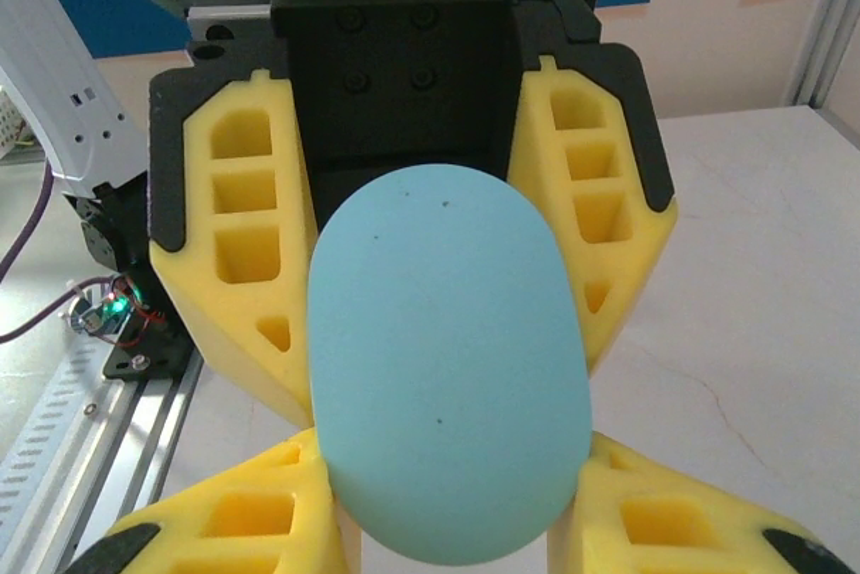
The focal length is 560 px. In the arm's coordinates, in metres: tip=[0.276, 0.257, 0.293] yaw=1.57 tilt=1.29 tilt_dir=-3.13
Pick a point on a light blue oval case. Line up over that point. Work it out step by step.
Light blue oval case: pixel (451, 400)
Spot straight below the gripper: (458, 466)
Error right in the picture ≈ 0.000 m
Error up in the picture ≈ -0.003 m
Picture right, in the arm's axes = (cos(yaw), sin(yaw)) = (cos(1.57), sin(1.57)) = (0.001, 1.000)
Picture up, in the arm's axes = (-sin(yaw), cos(yaw)) = (-1.000, 0.001)
Move = error right × picture right + error up × picture up = 0.000 × (0.001, 1.000) + (-0.003) × (-1.000, 0.001) = (0.003, 0.000) m
New position = tip + move = (0.276, 0.257) + (0.003, 0.000) = (0.279, 0.257) m
Length of the move = √(0.003² + 0.000²) = 0.003 m
Lined up before the move (within 0.02 m)? 0.003 < 0.02, so yes
